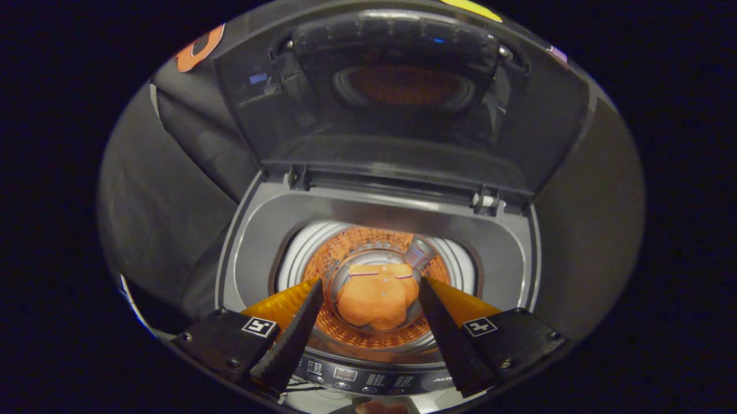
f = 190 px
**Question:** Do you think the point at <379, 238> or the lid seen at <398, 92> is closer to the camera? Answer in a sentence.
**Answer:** For the point at <379, 238> versus the lid seen at <398, 92>, closer to the camera is the lid seen at <398, 92>.

